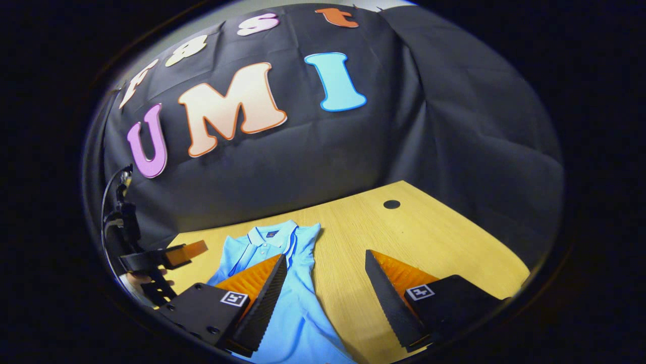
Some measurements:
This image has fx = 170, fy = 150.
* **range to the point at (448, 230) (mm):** 290
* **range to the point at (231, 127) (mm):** 423
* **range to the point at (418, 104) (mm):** 541
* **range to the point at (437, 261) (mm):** 228
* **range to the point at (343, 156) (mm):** 548
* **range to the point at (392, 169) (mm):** 638
